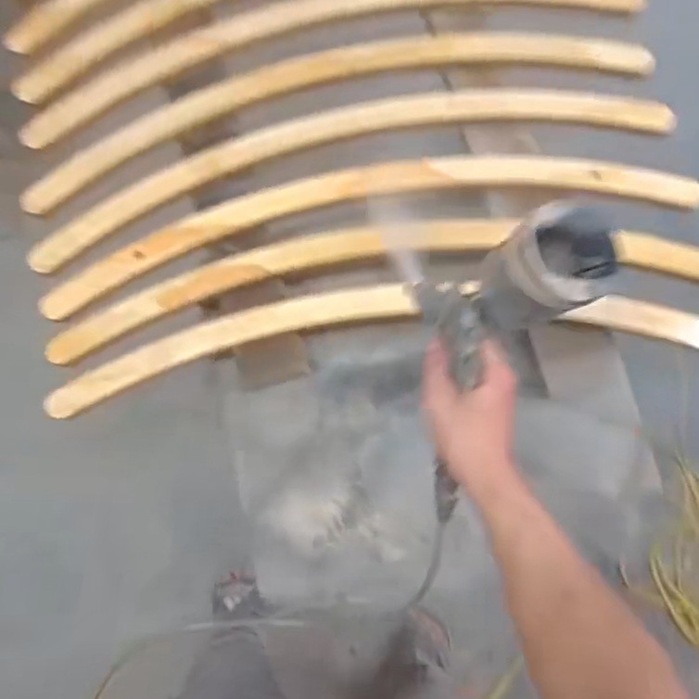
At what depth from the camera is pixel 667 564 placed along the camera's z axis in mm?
1364

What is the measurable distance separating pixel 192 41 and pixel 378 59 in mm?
289

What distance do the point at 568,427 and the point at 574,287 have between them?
0.440 meters

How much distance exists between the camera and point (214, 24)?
3.298ft

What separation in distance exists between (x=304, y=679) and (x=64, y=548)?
0.655 m

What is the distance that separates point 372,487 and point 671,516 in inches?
33.22

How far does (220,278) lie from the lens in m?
0.869

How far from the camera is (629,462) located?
86.8cm

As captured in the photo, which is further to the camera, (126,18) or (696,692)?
(696,692)

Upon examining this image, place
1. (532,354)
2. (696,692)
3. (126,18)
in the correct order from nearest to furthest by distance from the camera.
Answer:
(532,354) < (126,18) < (696,692)

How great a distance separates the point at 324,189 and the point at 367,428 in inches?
13.61

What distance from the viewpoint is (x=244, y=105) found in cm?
95.8

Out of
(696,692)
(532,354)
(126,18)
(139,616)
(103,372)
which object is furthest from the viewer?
(139,616)

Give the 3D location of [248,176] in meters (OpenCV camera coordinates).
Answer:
(-0.142, -0.244, 0.910)

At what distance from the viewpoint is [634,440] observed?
0.874 m

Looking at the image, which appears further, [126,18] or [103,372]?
[126,18]

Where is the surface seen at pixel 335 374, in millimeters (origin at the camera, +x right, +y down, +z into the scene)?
(-20, 34, 881)

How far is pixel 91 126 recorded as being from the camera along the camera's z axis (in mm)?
903

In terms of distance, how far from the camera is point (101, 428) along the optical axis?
153.9 centimetres

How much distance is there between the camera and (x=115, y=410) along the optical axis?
1.542 meters

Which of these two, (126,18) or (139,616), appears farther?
(139,616)

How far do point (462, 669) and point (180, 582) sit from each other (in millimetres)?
678

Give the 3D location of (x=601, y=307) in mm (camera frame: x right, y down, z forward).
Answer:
(342, -57, 874)
